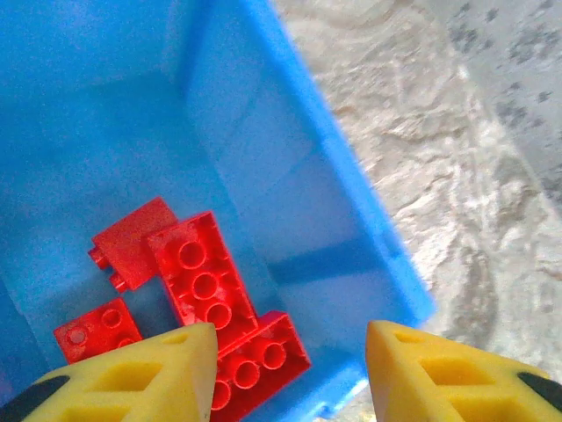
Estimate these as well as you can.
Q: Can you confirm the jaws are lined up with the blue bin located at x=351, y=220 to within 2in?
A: yes
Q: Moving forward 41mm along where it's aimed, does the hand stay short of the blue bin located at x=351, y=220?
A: yes
